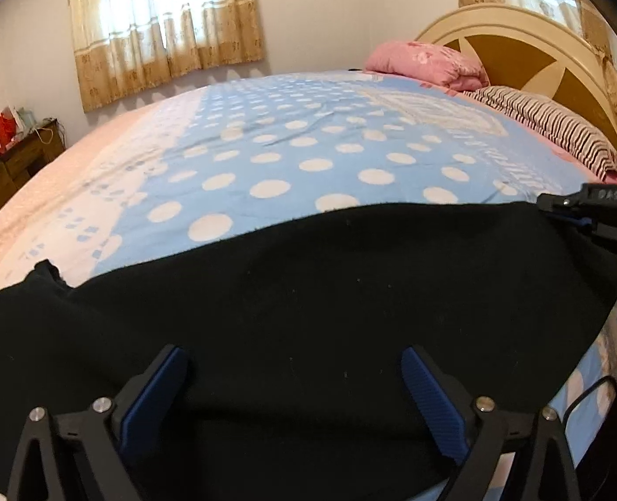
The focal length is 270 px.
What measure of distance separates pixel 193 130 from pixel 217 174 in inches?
9.03

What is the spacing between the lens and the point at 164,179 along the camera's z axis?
0.820 feet

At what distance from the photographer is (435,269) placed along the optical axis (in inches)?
5.12

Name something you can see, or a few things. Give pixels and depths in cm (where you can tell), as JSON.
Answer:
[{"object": "wooden dresser", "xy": [1, 176]}, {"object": "striped pillow", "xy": [554, 125]}, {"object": "bed", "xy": [291, 158], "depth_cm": 25.8}, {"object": "pink pillow", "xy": [427, 64], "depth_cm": 83.8}]

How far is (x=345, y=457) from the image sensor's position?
0.228 ft

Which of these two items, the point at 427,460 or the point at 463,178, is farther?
the point at 463,178

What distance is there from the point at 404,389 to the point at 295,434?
0.043 m

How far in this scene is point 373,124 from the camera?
0.350 m

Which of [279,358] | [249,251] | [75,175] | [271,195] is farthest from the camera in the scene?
[75,175]

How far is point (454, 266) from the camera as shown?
0.132m

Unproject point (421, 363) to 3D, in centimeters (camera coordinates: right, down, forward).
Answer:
(4.1, 3.9, 8.3)

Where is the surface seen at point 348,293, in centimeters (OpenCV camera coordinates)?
(1.8, 1.9, 12.0)

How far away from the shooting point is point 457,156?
0.273 meters

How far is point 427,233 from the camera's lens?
0.147m

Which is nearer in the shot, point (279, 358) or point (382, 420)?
point (382, 420)

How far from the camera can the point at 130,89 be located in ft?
4.811

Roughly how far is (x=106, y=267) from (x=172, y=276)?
0.259ft

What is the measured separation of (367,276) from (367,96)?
56.7cm
